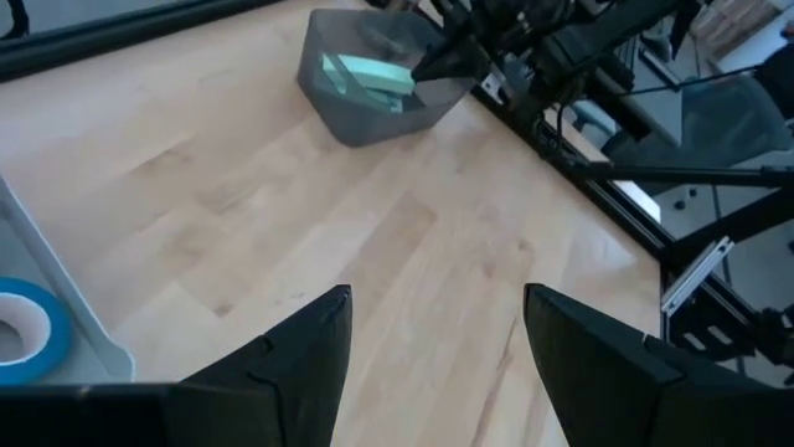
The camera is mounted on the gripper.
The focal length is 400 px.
What's the distance to the tape at 34,312 from the camera position?
I'd say 0.23 m.
The tape at 34,312 right of the gripper? (Y/N)
N
What is the vertical displacement of the tape at 34,312 from the gripper axis in the gripper frame?
That's 0.07 m down, gripper frame.
